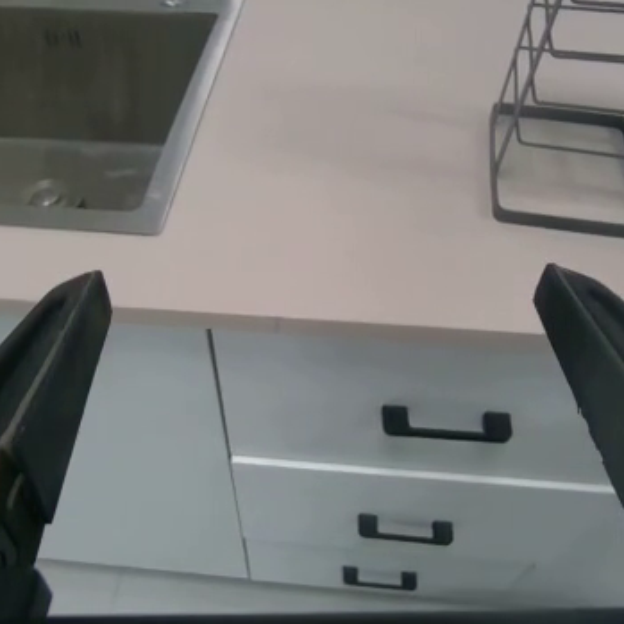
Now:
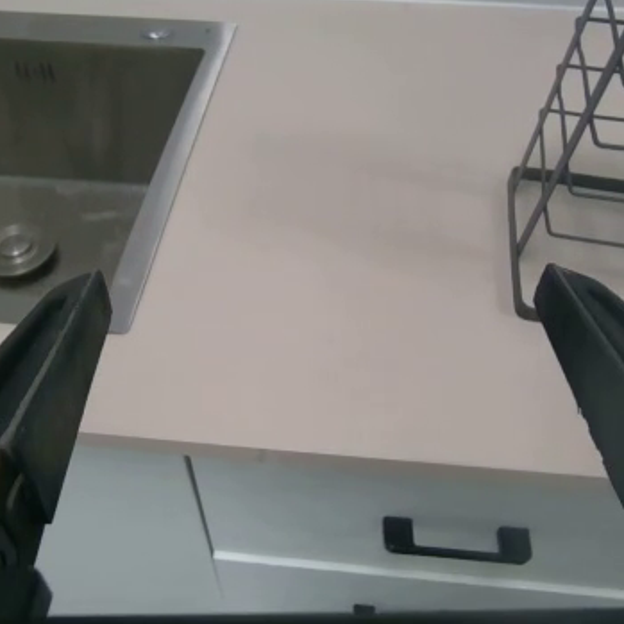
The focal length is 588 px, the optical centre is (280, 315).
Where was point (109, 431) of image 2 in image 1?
[140, 305]
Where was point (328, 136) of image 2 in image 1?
[328, 83]
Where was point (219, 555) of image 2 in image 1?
[236, 459]
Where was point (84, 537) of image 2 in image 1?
[116, 443]
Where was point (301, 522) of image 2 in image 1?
[310, 413]
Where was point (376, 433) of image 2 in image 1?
[373, 305]
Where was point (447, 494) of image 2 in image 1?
[437, 371]
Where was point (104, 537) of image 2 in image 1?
[134, 442]
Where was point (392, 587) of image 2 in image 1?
[393, 491]
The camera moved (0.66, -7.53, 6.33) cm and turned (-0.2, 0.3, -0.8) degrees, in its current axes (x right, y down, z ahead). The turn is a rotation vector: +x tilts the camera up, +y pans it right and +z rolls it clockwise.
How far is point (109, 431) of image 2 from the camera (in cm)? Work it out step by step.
In image 1: (140, 305)
Lens distortion: small
With the camera's turn undone = (140, 305) rotated by (0.2, -0.3, 0.8) degrees = (137, 301)
Parallax in y = 301 - 431 = -130 px
Pixels from centre = 301 - 315 = -14 px
Depth = (focal length × move down - pixels from centre × move ahead) / parallax = (588 × (-7.53) - (-14) × 6.33) / (-130) = (-4427.64 - (-88.62)) / (-130) = -4339.02 / (-130) = 33.4 cm
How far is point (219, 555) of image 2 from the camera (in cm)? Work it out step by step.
In image 1: (236, 459)
Lens distortion: small
With the camera's turn undone = (236, 459) rotated by (0.2, -0.3, 0.8) degrees = (231, 456)
Parallax in y = 456 - 555 = -99 px
Pixels from centre = 456 - 315 = 141 px
Depth = (focal length × move down - pixels from centre × move ahead) / parallax = (588 × (-7.53) - 141 × 6.33) / (-99) = (-4427.64 - 892.53) / (-99) = -5320.17 / (-99) = 53.7 cm
